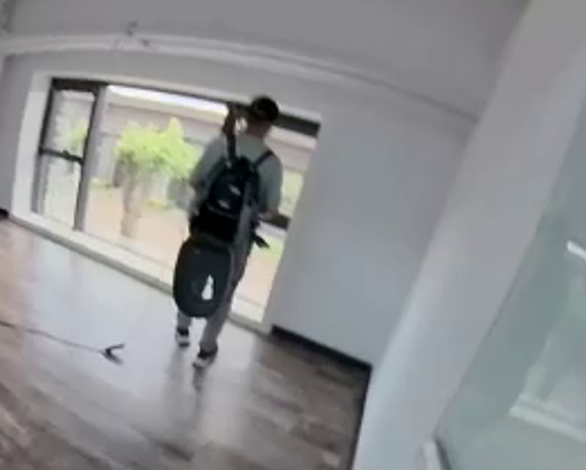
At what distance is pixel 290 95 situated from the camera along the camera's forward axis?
2516 mm

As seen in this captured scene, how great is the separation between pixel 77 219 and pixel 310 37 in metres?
2.788

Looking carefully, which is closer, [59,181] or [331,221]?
[331,221]

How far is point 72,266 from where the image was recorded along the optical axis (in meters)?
2.670

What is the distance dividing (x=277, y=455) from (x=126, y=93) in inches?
133.74

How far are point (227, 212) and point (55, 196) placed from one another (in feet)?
9.411

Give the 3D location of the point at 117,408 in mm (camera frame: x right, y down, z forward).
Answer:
(-835, 761, 1336)

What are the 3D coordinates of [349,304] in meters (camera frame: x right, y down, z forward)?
(0.400, 0.486, 2.337)

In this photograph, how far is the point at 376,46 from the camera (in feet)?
6.987

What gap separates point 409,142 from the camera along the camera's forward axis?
219.3 cm

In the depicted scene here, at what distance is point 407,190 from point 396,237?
1.048 feet

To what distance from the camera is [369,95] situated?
2.302 m

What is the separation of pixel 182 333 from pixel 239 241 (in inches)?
31.67

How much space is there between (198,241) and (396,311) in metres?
1.367

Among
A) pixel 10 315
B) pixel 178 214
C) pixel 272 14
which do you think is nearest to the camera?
pixel 10 315

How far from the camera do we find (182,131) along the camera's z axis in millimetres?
3023

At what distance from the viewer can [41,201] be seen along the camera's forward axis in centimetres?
347.8

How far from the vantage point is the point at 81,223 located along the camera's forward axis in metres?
3.302

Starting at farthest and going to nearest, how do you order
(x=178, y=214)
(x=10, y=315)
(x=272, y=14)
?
1. (x=178, y=214)
2. (x=272, y=14)
3. (x=10, y=315)

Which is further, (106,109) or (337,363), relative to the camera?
(106,109)

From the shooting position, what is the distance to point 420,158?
2164mm

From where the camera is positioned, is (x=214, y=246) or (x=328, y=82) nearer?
(x=214, y=246)

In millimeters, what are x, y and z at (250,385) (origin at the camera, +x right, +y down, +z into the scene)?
(-265, 884, 1861)
